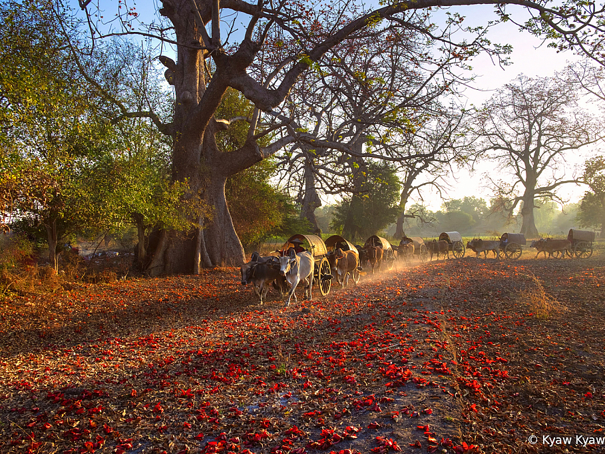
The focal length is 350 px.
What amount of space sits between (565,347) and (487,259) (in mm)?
19887

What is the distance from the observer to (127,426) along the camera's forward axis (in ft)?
13.4

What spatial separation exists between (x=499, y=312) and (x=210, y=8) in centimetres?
1619

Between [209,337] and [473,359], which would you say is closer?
[473,359]

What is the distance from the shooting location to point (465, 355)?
5868 mm

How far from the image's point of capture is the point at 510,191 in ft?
155

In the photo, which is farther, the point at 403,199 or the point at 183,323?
the point at 403,199

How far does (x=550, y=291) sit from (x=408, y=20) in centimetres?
982

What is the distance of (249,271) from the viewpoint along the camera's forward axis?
951 cm

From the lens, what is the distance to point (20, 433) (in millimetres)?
3908

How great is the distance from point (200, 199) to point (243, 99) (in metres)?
8.78

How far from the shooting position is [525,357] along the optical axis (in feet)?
19.4

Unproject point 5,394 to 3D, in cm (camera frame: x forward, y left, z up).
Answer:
(478, 391, -221)

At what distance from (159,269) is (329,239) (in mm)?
7812

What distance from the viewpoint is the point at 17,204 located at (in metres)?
8.77

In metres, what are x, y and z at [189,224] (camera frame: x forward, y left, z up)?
(14.93, 4.71, 0.10)

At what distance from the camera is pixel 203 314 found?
934 centimetres

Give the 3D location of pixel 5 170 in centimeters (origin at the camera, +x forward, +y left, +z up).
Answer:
(763, 624, 118)

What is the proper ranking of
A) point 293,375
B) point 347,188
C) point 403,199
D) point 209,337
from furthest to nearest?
1. point 403,199
2. point 347,188
3. point 209,337
4. point 293,375

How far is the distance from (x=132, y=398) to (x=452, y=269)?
662 inches

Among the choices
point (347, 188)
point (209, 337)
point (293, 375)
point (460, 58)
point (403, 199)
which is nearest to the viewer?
point (293, 375)

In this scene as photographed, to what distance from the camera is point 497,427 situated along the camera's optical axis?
3.94m
